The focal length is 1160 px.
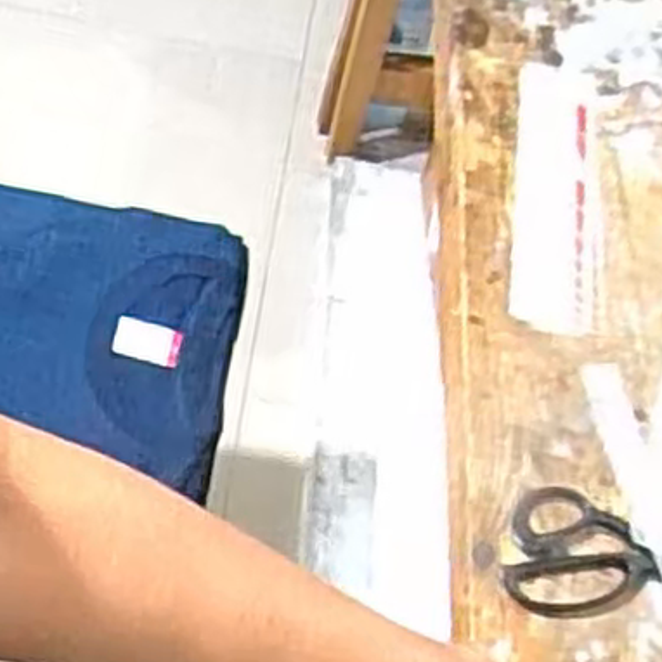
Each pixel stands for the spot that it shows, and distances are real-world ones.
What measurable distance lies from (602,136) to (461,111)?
104 millimetres

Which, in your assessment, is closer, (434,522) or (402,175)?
(434,522)

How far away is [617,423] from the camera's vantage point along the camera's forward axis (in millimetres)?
777

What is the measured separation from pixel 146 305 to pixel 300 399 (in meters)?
0.588

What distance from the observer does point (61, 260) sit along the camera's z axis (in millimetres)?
984

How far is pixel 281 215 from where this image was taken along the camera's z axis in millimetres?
1660

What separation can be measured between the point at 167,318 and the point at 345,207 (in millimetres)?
706

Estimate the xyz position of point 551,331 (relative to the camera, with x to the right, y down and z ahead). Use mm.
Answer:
(148, 3, 808)

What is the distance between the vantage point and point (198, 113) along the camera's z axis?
1.747 meters

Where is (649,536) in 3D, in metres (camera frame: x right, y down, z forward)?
(0.197, 0.129, 0.732)

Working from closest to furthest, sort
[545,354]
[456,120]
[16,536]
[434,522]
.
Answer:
[16,536]
[545,354]
[456,120]
[434,522]

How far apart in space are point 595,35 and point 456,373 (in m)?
0.312

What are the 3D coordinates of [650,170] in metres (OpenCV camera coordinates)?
(0.227, -0.111, 0.886)

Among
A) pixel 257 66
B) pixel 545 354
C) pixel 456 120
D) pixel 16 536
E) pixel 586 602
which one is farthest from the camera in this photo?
pixel 257 66

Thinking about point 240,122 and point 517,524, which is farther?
point 240,122

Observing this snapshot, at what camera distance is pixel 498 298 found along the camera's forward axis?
0.816 m

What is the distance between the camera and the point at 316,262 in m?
1.632

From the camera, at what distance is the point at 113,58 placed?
1808 millimetres

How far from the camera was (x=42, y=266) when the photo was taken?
97.8 cm

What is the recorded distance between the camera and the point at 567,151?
2.926 ft

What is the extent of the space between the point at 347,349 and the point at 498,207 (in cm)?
71.4

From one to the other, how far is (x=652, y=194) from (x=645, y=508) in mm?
244

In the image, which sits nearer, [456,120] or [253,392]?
[456,120]
